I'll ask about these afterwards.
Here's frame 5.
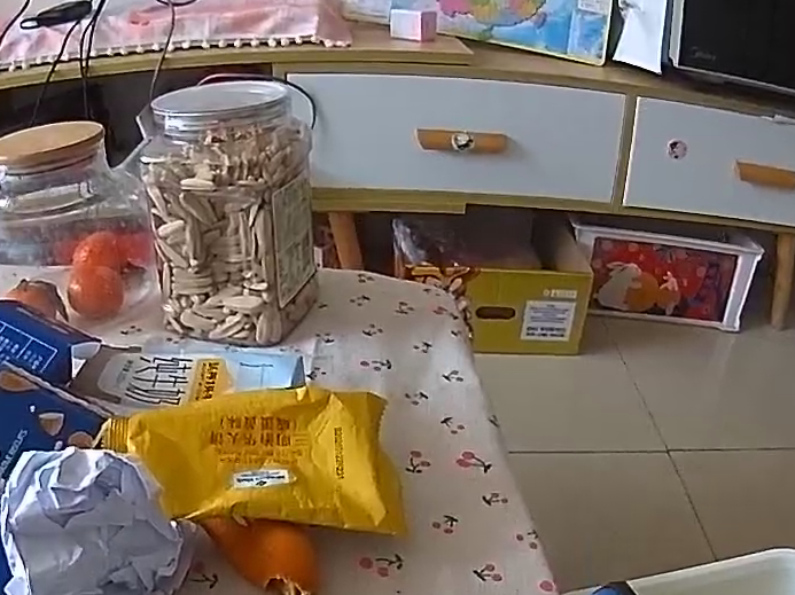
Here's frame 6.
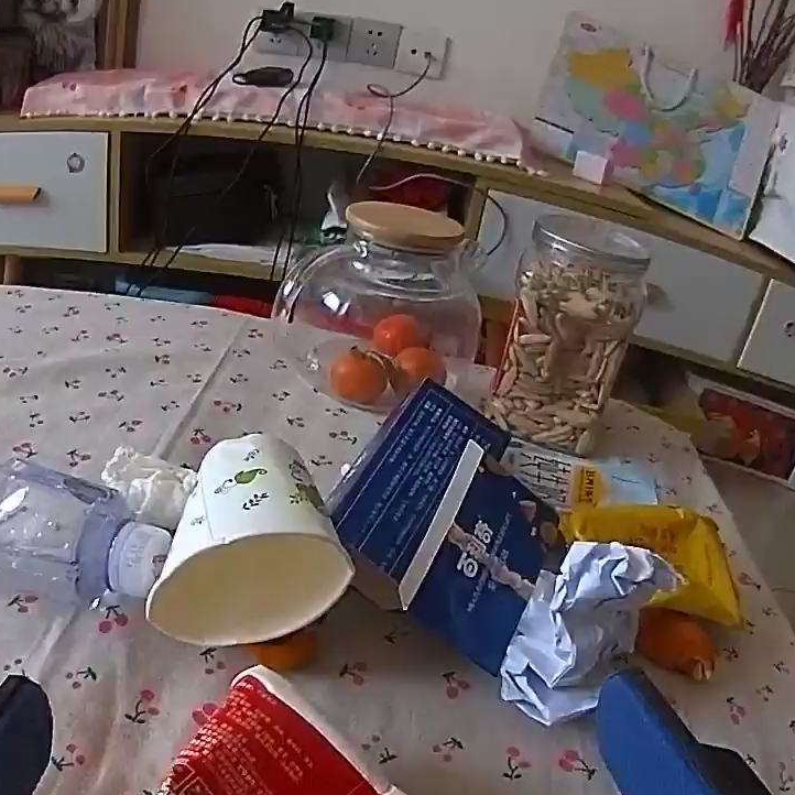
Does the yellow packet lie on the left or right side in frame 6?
right
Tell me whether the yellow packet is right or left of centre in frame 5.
left
